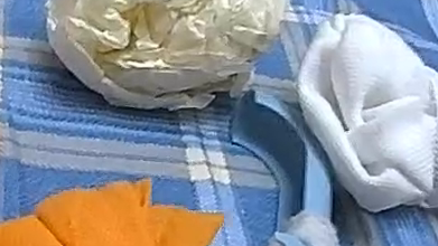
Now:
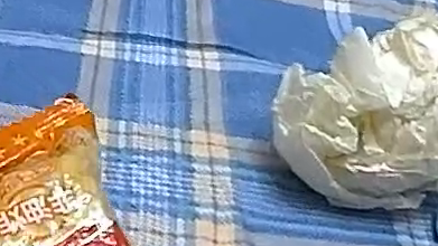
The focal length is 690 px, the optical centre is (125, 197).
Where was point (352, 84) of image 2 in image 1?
out of view
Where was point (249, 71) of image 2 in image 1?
out of view
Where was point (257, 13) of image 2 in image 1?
out of view
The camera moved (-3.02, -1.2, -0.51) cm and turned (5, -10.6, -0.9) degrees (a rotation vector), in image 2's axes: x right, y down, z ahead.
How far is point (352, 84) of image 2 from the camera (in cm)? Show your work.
In image 1: out of view, so can't triangulate
Depth: about 18.1 cm
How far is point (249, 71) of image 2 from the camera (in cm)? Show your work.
In image 1: out of view, so can't triangulate
Depth: about 24.6 cm
